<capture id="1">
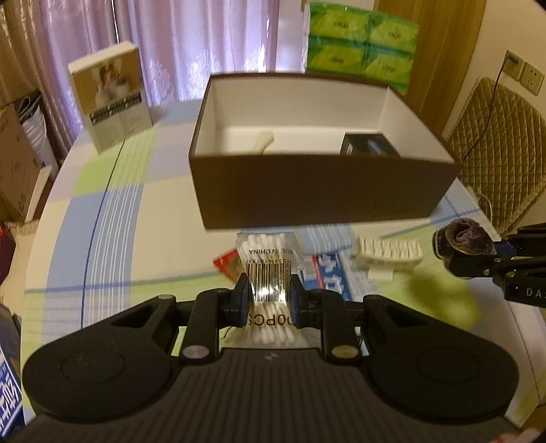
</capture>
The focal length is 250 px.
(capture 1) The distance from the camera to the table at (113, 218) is 324 mm.
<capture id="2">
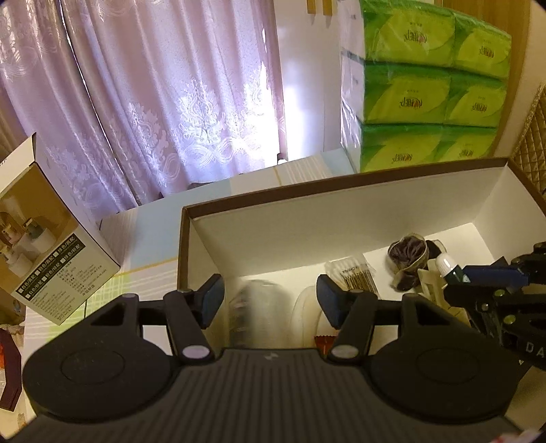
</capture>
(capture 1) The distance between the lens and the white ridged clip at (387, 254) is 266 mm.
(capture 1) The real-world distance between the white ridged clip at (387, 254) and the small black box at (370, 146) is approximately 199 mm.
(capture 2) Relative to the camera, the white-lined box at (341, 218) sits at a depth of 214 mm.
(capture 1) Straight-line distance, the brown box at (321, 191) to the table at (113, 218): 294 mm.
